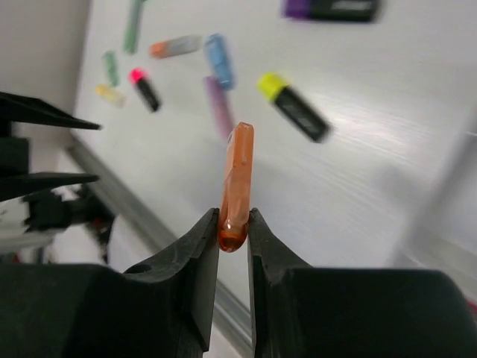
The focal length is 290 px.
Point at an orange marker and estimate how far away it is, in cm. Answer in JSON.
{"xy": [232, 230], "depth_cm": 12.4}
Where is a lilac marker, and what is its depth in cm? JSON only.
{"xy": [222, 115], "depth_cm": 41.2}
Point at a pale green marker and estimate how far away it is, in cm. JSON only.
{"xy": [136, 19], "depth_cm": 55.7}
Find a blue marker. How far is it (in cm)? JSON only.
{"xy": [216, 51], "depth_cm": 41.6}
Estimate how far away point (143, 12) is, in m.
0.541
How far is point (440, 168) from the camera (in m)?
0.243
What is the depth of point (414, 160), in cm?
26.0
